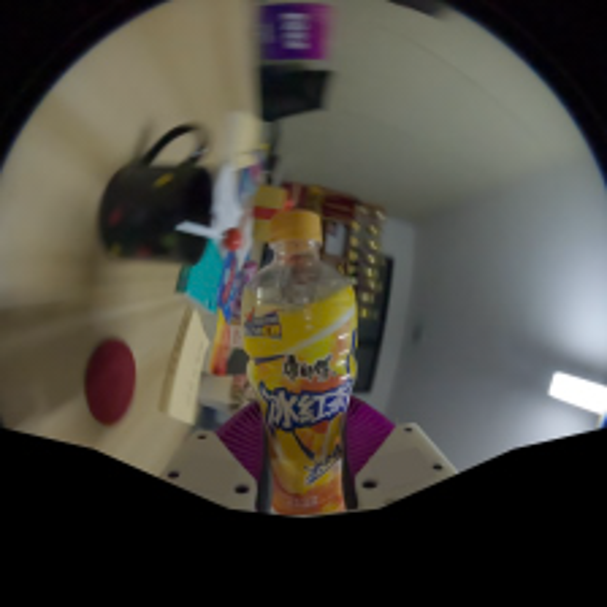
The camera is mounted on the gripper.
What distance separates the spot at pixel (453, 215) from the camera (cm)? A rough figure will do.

Roughly 275 cm.

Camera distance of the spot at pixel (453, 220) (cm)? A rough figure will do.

Roughly 276 cm.

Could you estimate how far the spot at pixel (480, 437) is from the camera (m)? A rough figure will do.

Roughly 1.71 m.

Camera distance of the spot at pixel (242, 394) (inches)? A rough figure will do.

Roughly 19 in.

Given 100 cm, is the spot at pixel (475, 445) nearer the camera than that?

No.

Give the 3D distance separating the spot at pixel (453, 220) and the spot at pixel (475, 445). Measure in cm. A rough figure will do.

Roughly 300 cm.

